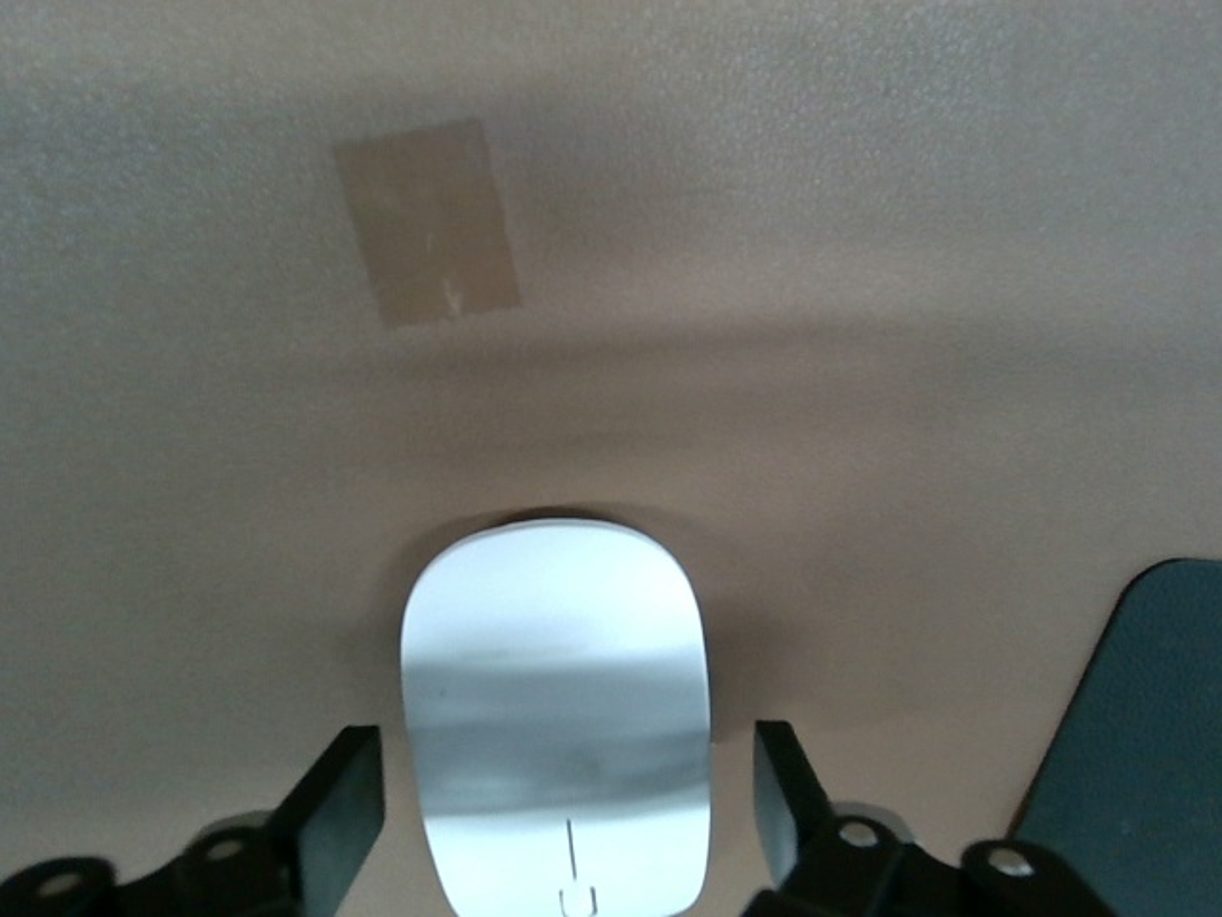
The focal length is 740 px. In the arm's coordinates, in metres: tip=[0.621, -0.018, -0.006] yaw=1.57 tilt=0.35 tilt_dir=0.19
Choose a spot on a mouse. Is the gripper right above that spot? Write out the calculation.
Mouse: pixel (554, 671)
Where the gripper would land: (570, 746)
Offset right in the image: about -0.002 m
Offset up in the image: about 0.029 m
Image right, in the arm's axes = (cos(yaw), sin(yaw)) = (cos(1.57), sin(1.57)) = (0.001, 1.000)
Image up, in the arm's axes = (-sin(yaw), cos(yaw)) = (-1.000, 0.001)
Move = offset right * image right + offset up * image up = -0.002 * (0.001, 1.000) + 0.029 * (-1.000, 0.001) = (-0.029, -0.002) m
New position = tip + move = (0.621, -0.018) + (-0.029, -0.002) = (0.592, -0.020) m
Length of the move = sqrt((-0.029)^2 + (-0.002)^2) = 0.029 m
Lined up (within 0.02 m)? 0.029 >= 0.02, so no
